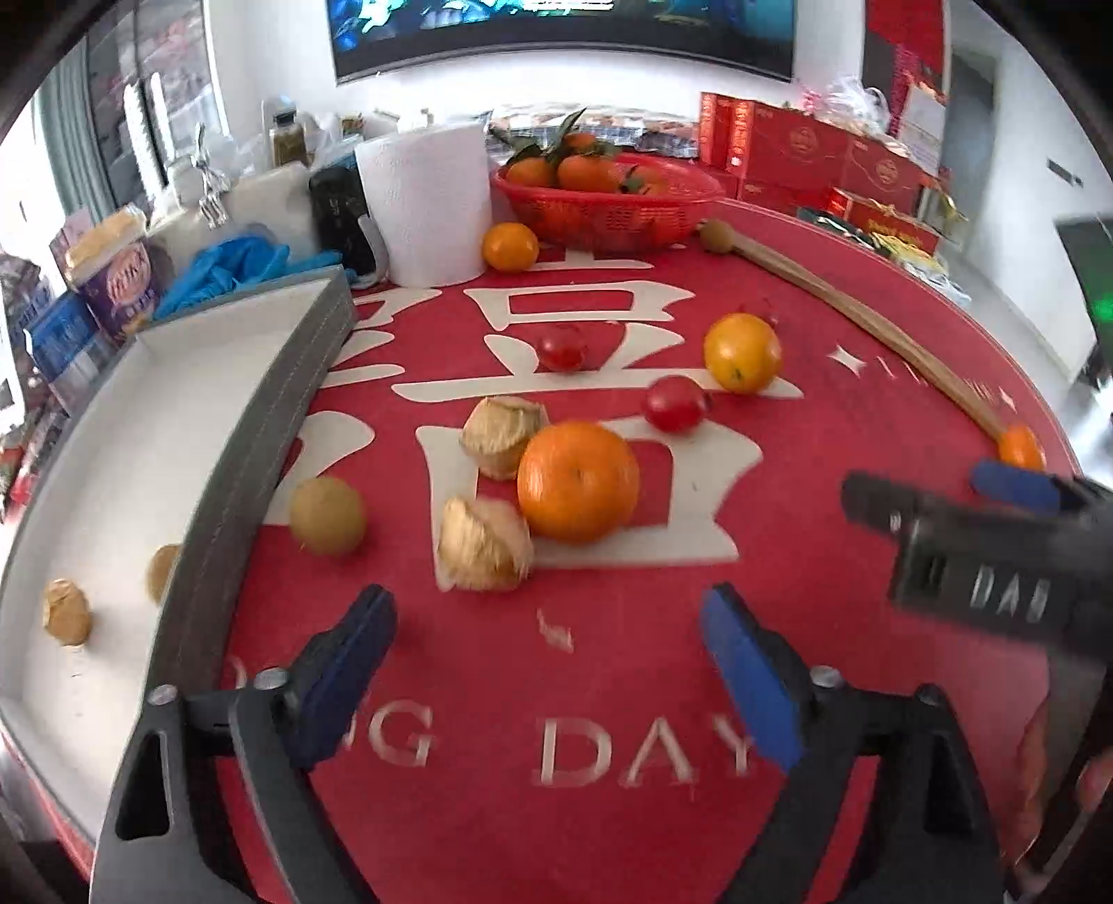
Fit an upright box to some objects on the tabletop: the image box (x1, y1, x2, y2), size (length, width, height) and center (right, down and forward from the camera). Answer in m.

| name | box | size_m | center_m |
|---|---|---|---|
| beige dried fruit | [438, 497, 534, 590] | [0.024, 0.021, 0.025] | [-0.018, 0.028, 0.113] |
| beige dried fruit | [289, 476, 367, 557] | [0.022, 0.020, 0.024] | [-0.070, 0.022, 0.120] |
| red cherry tomato | [642, 376, 711, 433] | [0.022, 0.015, 0.019] | [0.043, -0.014, 0.152] |

